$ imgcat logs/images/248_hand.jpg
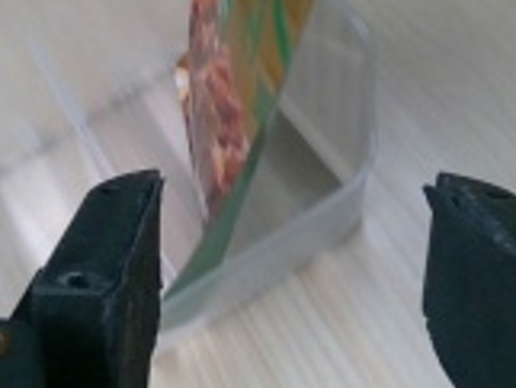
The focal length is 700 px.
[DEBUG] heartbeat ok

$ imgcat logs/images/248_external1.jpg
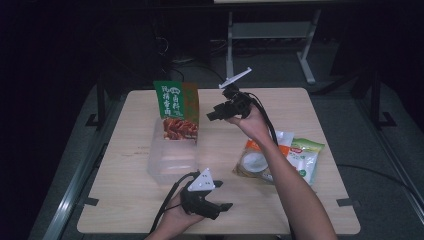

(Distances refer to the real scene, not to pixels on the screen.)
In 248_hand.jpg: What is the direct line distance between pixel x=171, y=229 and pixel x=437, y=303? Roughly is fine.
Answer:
approx. 21 cm
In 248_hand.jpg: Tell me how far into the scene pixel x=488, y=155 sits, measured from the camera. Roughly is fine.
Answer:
approx. 30 cm
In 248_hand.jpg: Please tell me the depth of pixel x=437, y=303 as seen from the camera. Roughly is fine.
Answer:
approx. 10 cm
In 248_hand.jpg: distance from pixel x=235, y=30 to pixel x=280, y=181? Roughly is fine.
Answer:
approx. 12 cm
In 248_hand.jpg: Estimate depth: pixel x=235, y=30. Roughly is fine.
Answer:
approx. 20 cm
